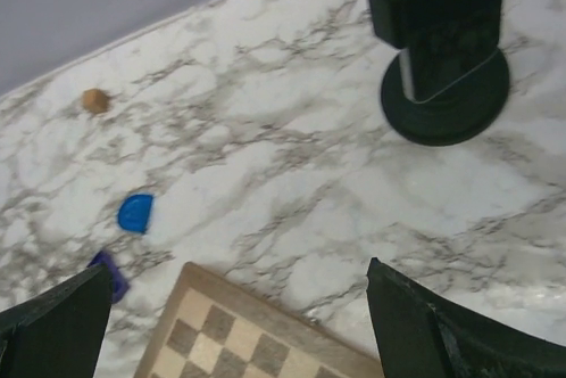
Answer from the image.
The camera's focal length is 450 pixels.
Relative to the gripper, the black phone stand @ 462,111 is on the right.
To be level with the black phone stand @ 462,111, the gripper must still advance 0.239 m.
